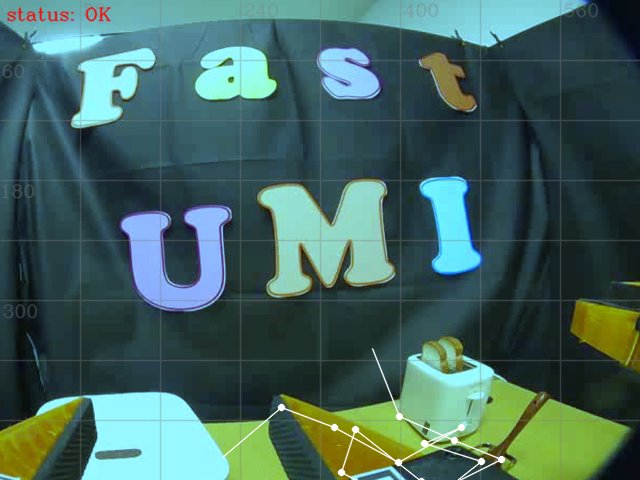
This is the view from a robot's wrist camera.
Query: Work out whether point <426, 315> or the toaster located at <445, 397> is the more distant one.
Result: point <426, 315>
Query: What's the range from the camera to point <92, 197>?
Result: 71.6 cm
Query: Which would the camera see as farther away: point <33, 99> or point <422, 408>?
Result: point <33, 99>
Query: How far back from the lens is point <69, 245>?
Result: 68.2 cm
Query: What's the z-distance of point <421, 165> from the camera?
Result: 88.1 cm
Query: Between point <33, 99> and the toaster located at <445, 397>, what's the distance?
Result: 133.8 cm
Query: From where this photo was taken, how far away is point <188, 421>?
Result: 35.8 cm
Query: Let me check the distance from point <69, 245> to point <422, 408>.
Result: 91.9 cm
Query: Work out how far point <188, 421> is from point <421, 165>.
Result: 83.7 cm
